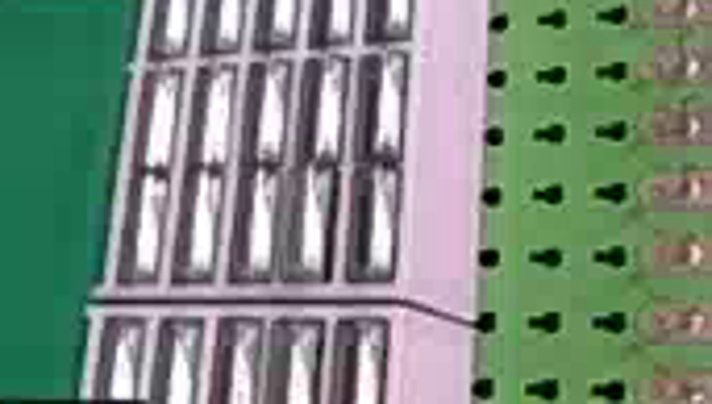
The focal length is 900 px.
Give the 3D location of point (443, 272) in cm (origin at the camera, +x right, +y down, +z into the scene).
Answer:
(6.2, 4.9, 62.3)

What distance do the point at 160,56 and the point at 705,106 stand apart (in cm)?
40.3

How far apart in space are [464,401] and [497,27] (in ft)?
1.033

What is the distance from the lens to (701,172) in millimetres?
645

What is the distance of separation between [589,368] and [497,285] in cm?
9.6

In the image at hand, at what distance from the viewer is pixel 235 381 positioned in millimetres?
580

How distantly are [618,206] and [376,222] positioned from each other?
0.683 feet

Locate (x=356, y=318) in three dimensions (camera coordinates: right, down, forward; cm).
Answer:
(0.2, 7.1, 56.0)

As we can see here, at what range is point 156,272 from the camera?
0.629 meters

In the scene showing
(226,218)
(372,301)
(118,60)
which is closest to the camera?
(372,301)

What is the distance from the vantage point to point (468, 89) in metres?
0.689

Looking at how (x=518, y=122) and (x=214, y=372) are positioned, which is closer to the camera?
(x=214, y=372)

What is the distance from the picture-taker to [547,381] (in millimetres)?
666

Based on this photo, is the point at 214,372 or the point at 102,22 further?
the point at 102,22

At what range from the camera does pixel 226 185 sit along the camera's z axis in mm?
621

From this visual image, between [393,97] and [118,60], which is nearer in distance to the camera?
[393,97]

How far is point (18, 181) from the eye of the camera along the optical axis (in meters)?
0.592

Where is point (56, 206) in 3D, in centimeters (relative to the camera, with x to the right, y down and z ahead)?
(-18.5, 0.2, 61.9)

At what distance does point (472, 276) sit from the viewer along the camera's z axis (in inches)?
26.90

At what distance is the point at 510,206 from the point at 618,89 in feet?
0.414

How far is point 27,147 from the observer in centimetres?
59.9

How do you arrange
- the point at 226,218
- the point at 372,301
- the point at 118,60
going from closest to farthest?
the point at 372,301 < the point at 226,218 < the point at 118,60

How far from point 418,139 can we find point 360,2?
10.6 cm
